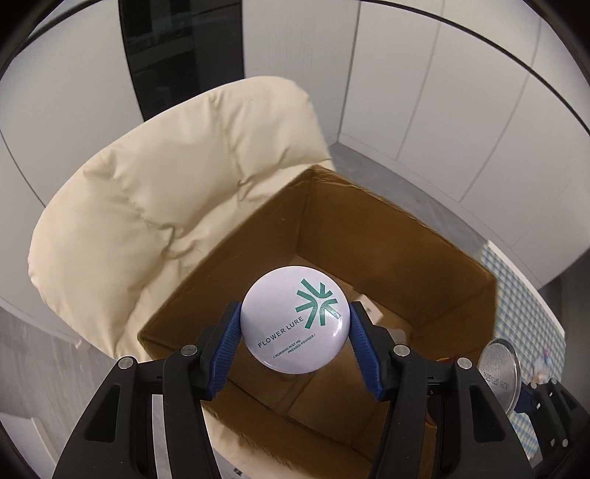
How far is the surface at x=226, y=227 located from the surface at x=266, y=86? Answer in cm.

24.2

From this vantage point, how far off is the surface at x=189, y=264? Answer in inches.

12.8

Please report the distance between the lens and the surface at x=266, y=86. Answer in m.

0.294

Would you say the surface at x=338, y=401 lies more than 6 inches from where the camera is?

yes

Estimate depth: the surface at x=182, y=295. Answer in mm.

181

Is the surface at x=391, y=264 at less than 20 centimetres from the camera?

no

